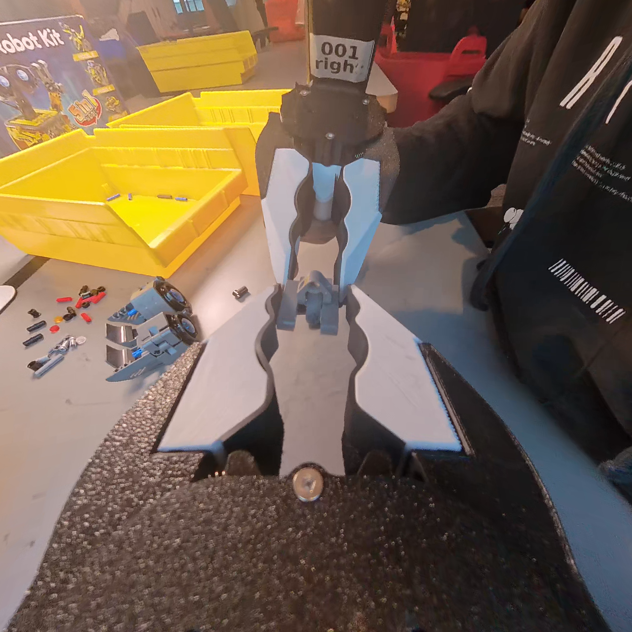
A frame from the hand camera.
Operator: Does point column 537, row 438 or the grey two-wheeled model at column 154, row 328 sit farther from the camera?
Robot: The grey two-wheeled model at column 154, row 328.
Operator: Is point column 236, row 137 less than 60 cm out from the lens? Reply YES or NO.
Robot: YES.
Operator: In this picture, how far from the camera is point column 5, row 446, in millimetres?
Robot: 208 mm.
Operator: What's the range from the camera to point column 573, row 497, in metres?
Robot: 0.155 m.
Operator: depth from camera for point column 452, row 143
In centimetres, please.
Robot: 29.8 cm.
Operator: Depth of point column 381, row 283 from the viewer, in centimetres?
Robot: 28.6 cm.
